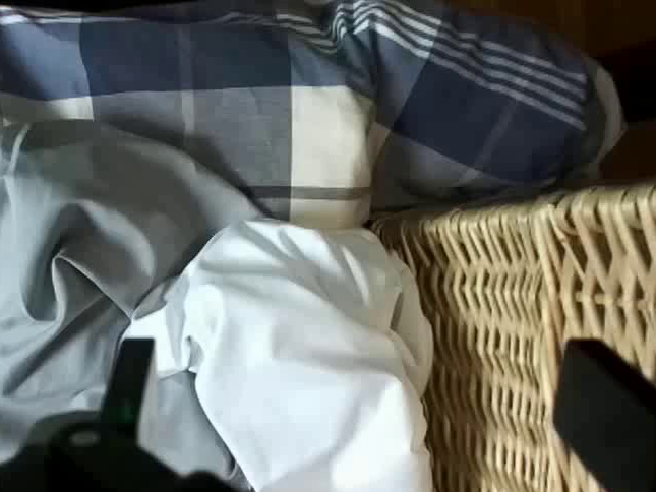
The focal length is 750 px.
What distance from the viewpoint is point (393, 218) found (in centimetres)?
60.1

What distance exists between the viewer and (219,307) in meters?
0.475

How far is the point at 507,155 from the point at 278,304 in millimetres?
241

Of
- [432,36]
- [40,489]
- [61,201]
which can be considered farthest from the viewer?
[432,36]

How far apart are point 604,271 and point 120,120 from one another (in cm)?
33.5

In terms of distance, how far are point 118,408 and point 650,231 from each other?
341mm

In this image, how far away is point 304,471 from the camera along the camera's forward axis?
0.501 metres

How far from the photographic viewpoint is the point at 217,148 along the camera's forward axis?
552mm

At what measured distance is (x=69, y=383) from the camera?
1.664 feet

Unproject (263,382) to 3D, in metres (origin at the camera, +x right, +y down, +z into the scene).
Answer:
(-0.042, 0.089, 0.479)

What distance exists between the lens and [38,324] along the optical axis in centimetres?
47.9

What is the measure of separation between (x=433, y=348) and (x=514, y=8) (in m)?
1.095

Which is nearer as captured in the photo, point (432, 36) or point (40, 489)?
point (40, 489)

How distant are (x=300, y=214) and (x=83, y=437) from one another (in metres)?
0.456

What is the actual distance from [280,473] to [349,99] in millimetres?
273

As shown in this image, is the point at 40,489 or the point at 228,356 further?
the point at 228,356

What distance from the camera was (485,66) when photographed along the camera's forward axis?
0.598m

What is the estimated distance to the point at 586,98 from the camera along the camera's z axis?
62.6 cm

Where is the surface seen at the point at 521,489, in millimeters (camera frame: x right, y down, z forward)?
(124, 160, 505)

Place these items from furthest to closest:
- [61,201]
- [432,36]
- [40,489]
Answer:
[432,36]
[61,201]
[40,489]

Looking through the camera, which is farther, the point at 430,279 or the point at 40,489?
the point at 430,279

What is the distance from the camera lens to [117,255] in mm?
495

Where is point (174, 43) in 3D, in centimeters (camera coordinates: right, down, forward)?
(-11.4, -15.0, 55.1)
